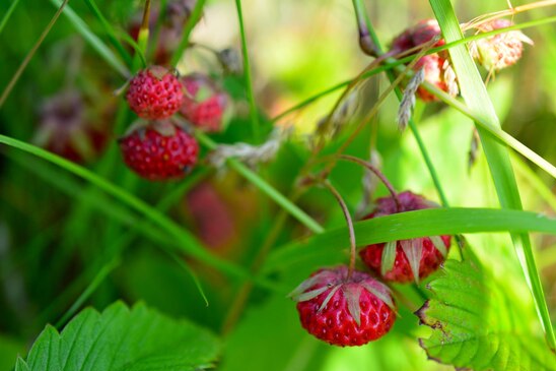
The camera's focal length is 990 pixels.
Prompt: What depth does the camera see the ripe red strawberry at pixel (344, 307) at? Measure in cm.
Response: Roughly 12.4cm

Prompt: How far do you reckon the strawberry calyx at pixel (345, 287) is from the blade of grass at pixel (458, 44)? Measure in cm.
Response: Roughly 3.4cm

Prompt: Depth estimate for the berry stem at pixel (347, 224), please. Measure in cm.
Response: Roughly 13.1cm

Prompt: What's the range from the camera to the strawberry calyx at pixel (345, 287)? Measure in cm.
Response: Roughly 12.6cm

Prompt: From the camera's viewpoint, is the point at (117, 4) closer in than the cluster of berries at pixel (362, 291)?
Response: Nope

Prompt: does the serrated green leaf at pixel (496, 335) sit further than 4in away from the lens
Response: Yep

